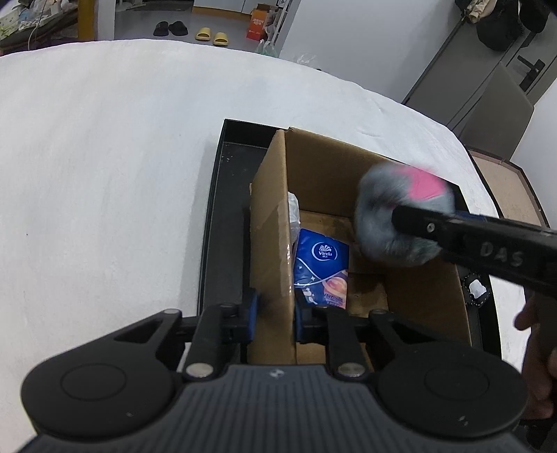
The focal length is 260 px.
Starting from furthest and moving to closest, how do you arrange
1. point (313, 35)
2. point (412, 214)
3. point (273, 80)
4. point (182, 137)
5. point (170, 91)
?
point (313, 35) → point (273, 80) → point (170, 91) → point (182, 137) → point (412, 214)

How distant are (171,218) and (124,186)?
0.07 meters

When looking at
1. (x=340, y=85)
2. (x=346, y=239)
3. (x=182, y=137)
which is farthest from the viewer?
(x=340, y=85)

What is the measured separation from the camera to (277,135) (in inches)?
7.23

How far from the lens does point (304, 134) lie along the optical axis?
19.4cm

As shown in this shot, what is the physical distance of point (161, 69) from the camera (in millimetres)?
378

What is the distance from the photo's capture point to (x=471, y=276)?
32.3cm

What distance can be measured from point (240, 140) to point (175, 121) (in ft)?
0.33

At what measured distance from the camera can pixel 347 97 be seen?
51.2cm

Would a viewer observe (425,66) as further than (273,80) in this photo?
Yes

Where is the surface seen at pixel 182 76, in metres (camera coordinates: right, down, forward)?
(-0.165, -0.280, 0.381)

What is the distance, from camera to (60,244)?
0.622 feet

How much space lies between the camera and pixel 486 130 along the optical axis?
0.65 metres

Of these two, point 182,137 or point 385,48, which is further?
point 385,48

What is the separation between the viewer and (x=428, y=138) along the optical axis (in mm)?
540

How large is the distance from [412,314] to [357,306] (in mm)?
57

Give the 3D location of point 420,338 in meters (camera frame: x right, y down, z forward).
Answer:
(0.051, 0.037, 0.076)

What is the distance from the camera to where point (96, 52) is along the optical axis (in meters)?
0.37

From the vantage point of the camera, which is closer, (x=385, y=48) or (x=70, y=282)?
(x=70, y=282)

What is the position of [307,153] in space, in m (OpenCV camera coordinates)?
(0.026, -0.067, 0.210)

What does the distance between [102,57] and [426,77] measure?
1775 mm

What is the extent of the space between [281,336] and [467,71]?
1660 millimetres
